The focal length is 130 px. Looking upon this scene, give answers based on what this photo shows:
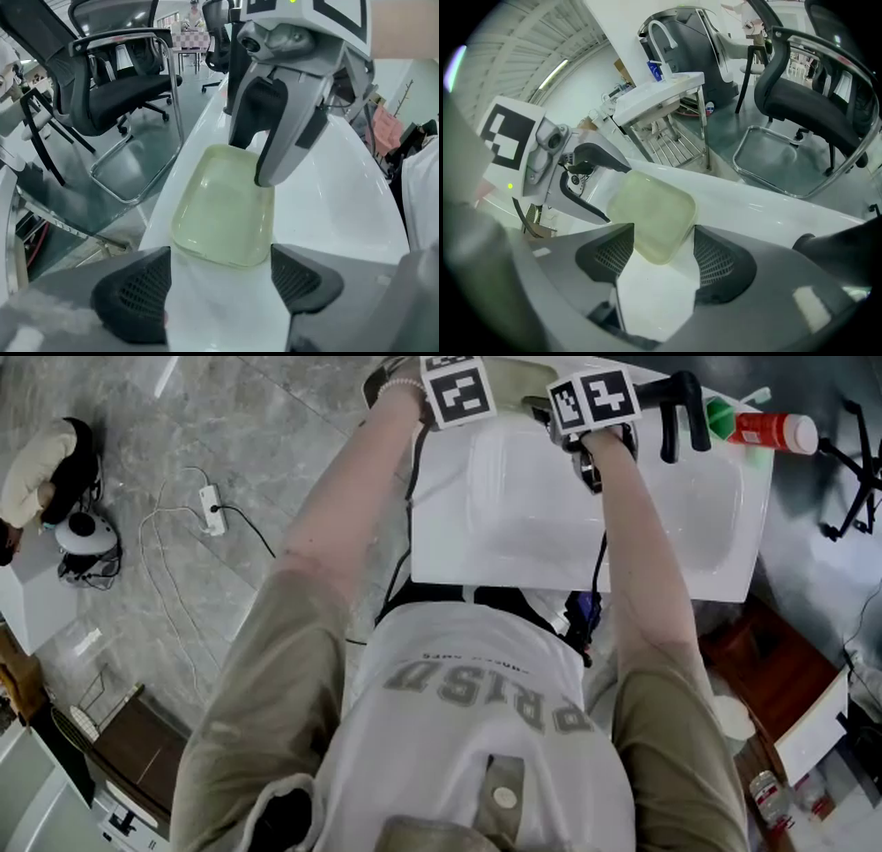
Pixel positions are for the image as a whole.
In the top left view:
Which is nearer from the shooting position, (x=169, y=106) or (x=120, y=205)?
(x=120, y=205)

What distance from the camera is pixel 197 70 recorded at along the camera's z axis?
221.7 cm

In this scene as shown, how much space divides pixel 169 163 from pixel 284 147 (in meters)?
0.742

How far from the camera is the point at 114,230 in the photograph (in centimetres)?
57.0

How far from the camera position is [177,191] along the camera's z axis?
0.133 metres

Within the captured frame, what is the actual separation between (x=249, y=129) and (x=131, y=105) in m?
0.462

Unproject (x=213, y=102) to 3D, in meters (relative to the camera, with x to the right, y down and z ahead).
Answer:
(-0.011, -0.148, 0.250)

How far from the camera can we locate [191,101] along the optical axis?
1.339m

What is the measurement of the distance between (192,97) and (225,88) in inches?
52.40

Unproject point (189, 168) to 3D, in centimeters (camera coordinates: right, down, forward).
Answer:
(-3.4, -0.8, 15.1)

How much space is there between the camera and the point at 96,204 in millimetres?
556

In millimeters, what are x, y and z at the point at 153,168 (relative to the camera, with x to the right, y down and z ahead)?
(-394, -49, 738)

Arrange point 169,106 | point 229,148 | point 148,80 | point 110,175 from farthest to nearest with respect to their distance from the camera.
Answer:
point 169,106
point 110,175
point 148,80
point 229,148

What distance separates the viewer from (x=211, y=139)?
185mm

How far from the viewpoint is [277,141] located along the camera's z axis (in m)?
0.089

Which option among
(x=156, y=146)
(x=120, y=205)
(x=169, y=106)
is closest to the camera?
(x=120, y=205)

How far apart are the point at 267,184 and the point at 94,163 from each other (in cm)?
103.9

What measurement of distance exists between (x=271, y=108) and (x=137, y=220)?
82.9 cm

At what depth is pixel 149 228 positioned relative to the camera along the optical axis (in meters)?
0.107

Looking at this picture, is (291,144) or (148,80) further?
(148,80)

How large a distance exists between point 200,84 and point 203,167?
2.039 metres

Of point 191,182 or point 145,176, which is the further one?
point 145,176

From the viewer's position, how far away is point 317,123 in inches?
2.95
